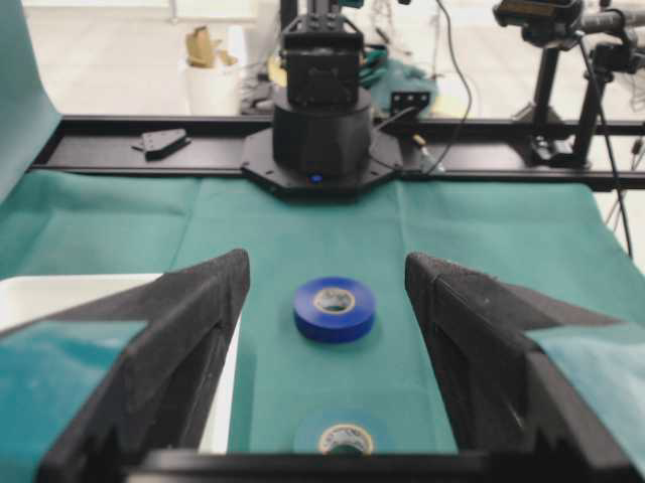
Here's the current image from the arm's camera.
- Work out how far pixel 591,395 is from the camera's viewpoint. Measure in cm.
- Roughly 8.5cm.
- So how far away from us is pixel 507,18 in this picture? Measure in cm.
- Roughly 70.5cm.
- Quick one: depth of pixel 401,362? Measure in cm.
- Roughly 54.1cm.
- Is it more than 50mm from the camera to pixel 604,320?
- Yes.
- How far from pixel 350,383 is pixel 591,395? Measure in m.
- Roughly 0.447m.
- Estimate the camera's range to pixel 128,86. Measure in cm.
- Roughly 306.3cm.
